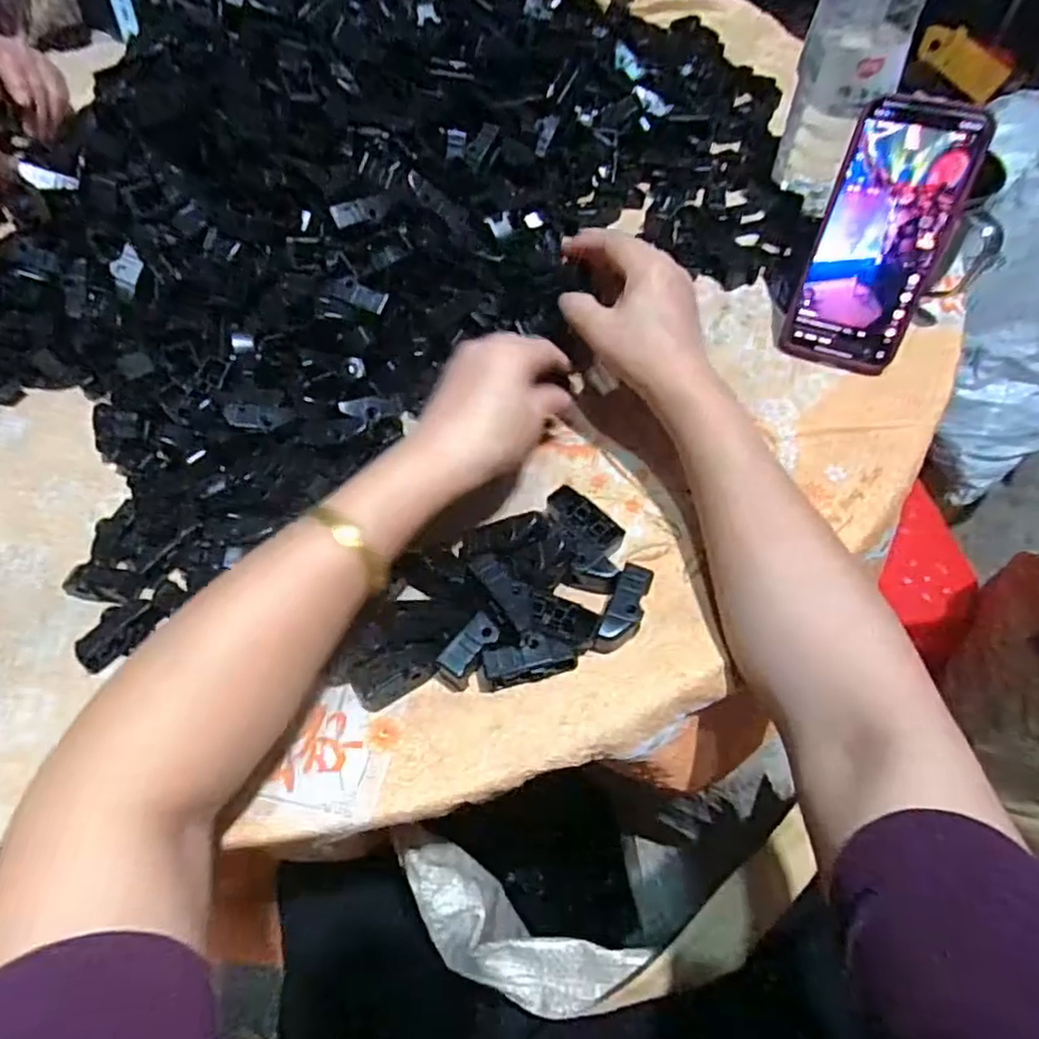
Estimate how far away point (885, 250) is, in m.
0.427
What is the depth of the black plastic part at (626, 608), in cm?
36.2
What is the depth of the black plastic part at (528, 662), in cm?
34.9
